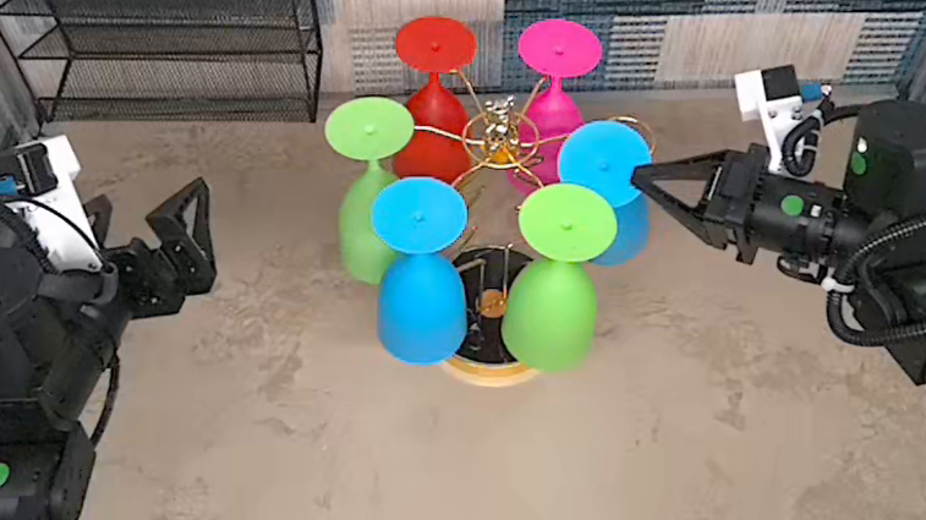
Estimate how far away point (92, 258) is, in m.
0.62
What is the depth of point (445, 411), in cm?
95.9
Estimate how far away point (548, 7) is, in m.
1.16
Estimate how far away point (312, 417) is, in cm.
94.8
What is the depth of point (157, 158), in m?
1.18
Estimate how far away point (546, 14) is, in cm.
117.9
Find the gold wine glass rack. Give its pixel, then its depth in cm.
(487, 274), 94.3 cm
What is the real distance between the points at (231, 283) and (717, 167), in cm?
57.5
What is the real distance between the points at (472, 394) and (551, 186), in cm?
32.0
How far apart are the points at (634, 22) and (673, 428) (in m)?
0.52
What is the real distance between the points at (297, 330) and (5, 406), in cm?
50.1
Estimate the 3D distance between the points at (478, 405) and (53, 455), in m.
0.52
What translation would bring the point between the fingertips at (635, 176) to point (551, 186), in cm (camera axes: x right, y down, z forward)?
-6.8, 0.8, -0.1
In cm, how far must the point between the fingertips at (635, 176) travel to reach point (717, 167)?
6.9
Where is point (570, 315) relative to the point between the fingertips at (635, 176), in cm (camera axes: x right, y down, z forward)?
-4.8, 11.5, 2.6
